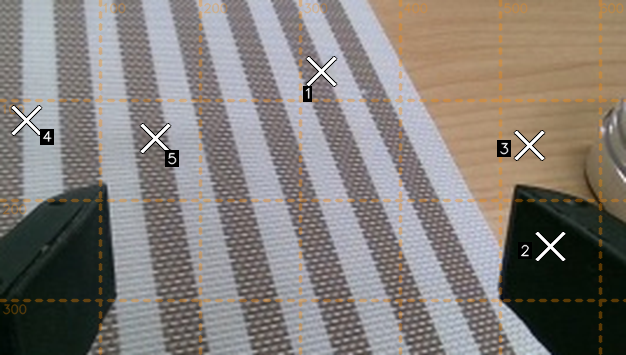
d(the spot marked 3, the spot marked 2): 14 cm
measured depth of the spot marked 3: 22 cm
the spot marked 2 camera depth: 9 cm
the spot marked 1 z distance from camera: 21 cm
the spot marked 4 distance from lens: 15 cm
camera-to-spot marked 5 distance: 17 cm
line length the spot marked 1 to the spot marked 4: 11 cm
